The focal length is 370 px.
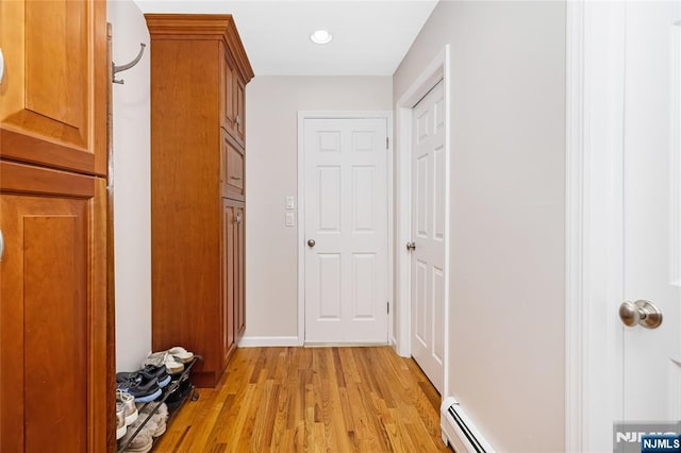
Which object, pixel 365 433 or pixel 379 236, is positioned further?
pixel 379 236

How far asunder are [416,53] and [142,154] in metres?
1.83

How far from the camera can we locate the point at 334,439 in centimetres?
177

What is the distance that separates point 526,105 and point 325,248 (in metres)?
2.17

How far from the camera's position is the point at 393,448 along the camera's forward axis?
5.60 feet

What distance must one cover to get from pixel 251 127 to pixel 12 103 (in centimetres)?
250

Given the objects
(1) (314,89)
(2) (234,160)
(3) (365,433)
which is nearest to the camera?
(3) (365,433)

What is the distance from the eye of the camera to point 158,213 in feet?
7.31

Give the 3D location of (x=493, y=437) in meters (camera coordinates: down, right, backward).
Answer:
(0.81, 0.58, -1.41)

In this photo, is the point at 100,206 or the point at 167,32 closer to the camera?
the point at 100,206

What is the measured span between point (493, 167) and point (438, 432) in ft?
4.36

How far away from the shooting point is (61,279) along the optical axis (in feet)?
2.62

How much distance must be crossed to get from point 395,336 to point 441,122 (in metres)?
1.75

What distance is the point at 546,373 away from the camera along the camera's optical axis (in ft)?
3.61

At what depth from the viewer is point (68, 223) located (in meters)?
0.82

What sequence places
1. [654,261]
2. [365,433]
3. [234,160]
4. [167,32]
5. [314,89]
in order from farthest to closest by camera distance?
[314,89], [234,160], [167,32], [365,433], [654,261]

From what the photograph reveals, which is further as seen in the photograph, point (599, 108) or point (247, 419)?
point (247, 419)

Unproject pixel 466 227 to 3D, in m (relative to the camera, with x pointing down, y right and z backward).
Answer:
(0.00, 0.57, -1.67)

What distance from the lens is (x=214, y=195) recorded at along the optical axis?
223cm

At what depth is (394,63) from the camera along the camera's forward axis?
2.87 meters

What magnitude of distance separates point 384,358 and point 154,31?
8.85 ft

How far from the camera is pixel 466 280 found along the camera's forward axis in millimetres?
1667

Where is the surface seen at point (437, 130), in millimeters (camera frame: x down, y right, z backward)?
(-589, 595, -2256)
